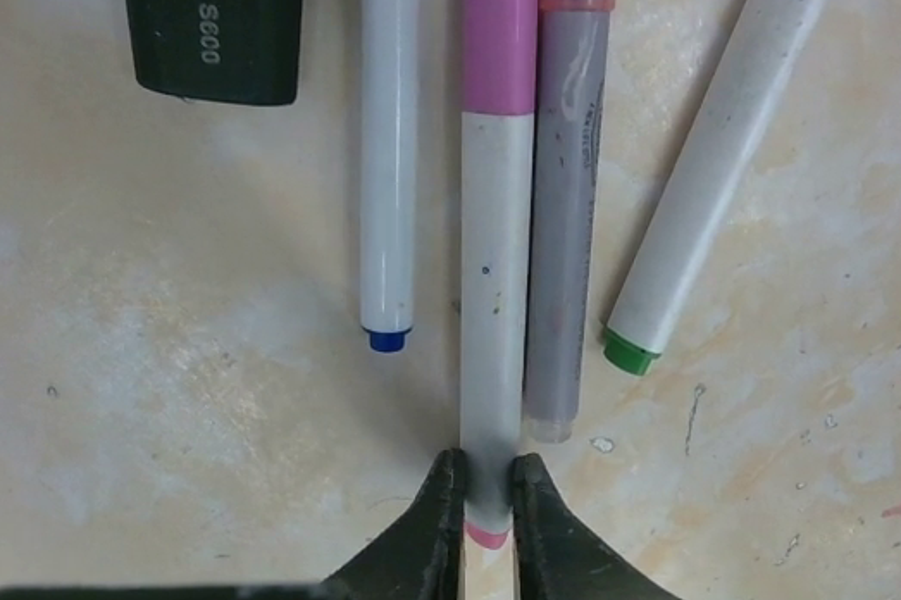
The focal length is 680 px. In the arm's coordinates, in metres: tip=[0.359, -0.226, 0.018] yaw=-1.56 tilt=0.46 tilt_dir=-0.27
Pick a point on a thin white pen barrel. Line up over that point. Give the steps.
Thin white pen barrel: at (786, 0)
Spot straight below the gripper: (492, 460)
Error right in the image ≈ 0.048 m
Error up in the image ≈ 0.090 m
Image right, in the arm's axes = (cos(yaw), sin(yaw)) = (cos(-1.56), sin(-1.56)) = (0.011, -1.000)
Image up, in the arm's axes = (-sin(yaw), cos(yaw)) = (1.000, 0.011)
Move = error right × image right + error up × image up = 0.048 × (0.011, -1.000) + 0.090 × (1.000, 0.011) = (0.091, -0.047) m
New position = tip + move = (0.359, -0.226) + (0.091, -0.047) = (0.450, -0.273) m
Length of the move = √(0.091² + (-0.047)²) = 0.102 m
Lined up to begin with (within 0.02 m)? 0.102 ≥ 0.02, so no
